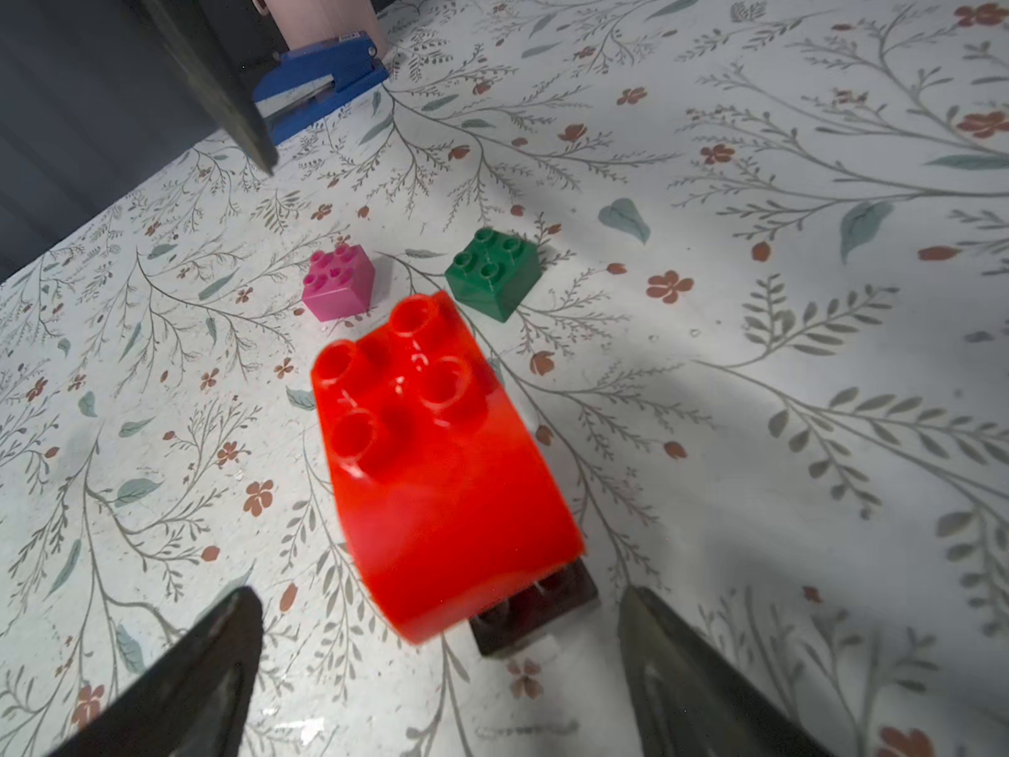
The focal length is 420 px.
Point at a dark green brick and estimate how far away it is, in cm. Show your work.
Pixel: (493, 273)
Edge pixels: (464, 249), (526, 293)
Span in pixels = √((526 - 464)² + (293 - 249)²) = 76 px
True span ≈ 3.5 cm
Distance = focal length · true span / span in pixels = 420 · 3.5 / 76 = 19.3 cm
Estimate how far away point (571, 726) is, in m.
0.12
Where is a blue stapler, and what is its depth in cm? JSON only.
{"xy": [315, 79], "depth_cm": 39.6}
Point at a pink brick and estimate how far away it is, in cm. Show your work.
Pixel: (338, 289)
Edge pixels: (302, 291), (375, 273)
Span in pixels = √((375 - 302)² + (291 - 273)²) = 75 px
True span ≈ 4.1 cm
Distance = focal length · true span / span in pixels = 420 · 4.1 / 75 = 23.0 cm
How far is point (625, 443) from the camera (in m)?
0.15
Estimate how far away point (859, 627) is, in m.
0.11
